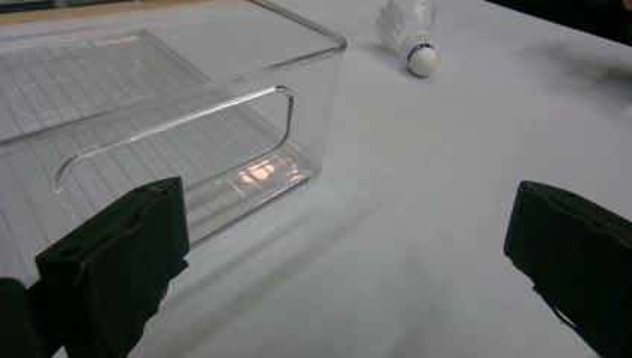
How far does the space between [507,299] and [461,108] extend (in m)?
0.170

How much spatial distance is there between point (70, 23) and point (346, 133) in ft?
0.919

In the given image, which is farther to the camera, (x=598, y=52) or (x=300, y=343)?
(x=598, y=52)

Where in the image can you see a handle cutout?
(172, 137)

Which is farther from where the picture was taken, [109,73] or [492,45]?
[492,45]

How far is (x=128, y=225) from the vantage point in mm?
66

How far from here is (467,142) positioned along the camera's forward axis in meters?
0.234

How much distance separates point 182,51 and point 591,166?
1.101 ft

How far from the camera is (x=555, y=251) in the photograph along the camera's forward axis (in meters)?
0.074

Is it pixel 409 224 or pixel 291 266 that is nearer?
pixel 291 266

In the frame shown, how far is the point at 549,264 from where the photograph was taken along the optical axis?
7.5 centimetres

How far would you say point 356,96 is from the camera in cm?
26.2

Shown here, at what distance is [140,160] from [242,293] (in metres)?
0.099

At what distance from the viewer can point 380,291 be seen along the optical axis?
142mm

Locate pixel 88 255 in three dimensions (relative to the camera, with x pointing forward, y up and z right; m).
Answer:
(0.055, -0.013, -0.039)

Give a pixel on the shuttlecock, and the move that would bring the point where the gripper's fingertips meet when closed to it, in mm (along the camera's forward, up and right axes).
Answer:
(409, 35), offset (194, 143, 80)

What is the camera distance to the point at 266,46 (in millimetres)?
306

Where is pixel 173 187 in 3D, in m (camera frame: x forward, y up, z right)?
(0.083, -0.002, -0.036)

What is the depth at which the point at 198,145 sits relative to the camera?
0.194 m
